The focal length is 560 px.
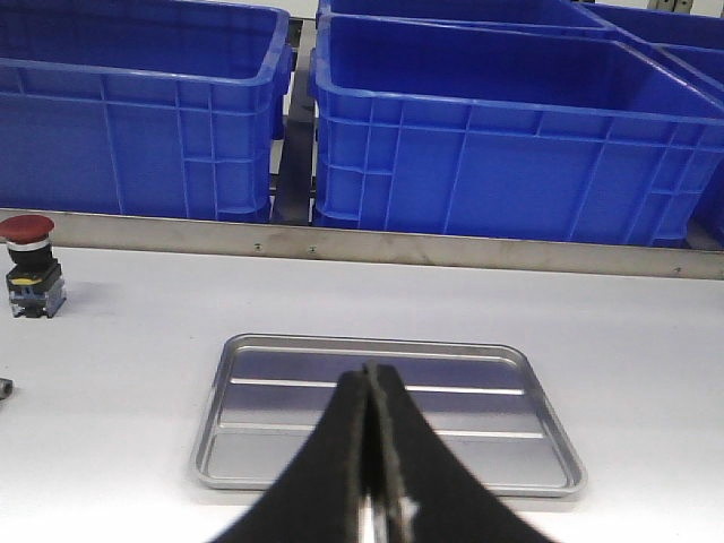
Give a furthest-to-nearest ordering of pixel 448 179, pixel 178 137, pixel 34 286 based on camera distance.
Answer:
pixel 448 179 > pixel 178 137 > pixel 34 286

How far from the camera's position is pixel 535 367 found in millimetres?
451

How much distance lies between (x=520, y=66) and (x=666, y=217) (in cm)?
32.1

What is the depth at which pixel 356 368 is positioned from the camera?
0.425m

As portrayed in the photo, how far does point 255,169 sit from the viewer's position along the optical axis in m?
0.548

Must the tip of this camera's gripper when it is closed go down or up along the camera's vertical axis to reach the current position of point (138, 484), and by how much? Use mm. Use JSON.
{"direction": "down", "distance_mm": 95}

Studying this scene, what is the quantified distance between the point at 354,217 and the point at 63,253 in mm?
287

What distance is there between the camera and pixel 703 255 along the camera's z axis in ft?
1.990

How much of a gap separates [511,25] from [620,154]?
0.326 m

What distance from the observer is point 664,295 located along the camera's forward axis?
0.580 m

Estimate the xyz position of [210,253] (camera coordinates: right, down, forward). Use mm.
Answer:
(-152, -5, 576)

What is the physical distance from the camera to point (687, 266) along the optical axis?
612mm

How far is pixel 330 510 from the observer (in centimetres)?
6.8

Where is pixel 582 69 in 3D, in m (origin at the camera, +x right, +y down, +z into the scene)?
(0.317, -0.268, 0.796)

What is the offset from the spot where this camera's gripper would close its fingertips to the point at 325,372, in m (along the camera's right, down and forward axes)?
(-0.028, 0.053, 0.299)

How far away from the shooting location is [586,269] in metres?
0.607

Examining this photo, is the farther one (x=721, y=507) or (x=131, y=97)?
(x=131, y=97)

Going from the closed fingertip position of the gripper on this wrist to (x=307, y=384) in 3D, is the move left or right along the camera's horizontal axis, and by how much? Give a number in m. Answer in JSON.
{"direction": "left", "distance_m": 0.040}

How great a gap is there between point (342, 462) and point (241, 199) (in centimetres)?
50.2

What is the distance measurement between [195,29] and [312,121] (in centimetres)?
19.6

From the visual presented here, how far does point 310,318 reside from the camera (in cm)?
48.4

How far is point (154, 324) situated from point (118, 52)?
0.474 metres

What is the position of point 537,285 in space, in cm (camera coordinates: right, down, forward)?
(18.5, 2.8, 57.6)

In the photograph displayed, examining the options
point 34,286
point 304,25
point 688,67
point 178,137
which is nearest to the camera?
point 34,286

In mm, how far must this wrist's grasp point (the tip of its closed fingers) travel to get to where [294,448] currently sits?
249

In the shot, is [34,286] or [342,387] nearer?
[342,387]

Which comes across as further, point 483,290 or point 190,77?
point 483,290
